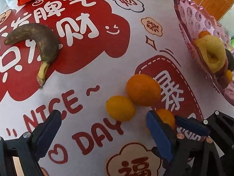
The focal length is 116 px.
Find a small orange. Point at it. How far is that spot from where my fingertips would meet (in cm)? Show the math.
Where the fingertips would meet: pixel (102, 110), depth ≈ 13.1 cm
Small orange: pixel (120, 108), depth ≈ 12.8 cm
Forward = object depth − fingertip depth = 12.8 − 13.1 = -0.3 cm
Right of the fingertips ≈ 2.1 cm
Down from the fingertips ≈ -0.3 cm
Distance = √(forward² + right² + down²) = √((-0.3)² + 2.1² + (-0.3)²) = 2.1 cm
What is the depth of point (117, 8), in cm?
22.3
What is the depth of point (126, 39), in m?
0.193
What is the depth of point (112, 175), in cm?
12.1
